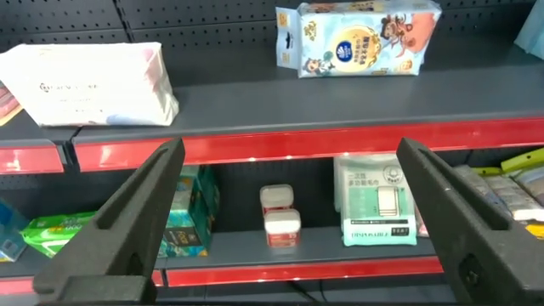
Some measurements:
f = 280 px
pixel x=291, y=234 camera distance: 68 cm
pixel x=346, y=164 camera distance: 73 cm
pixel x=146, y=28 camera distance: 61 cm
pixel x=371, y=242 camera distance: 69 cm
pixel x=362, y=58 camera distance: 46 cm
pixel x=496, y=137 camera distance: 39 cm
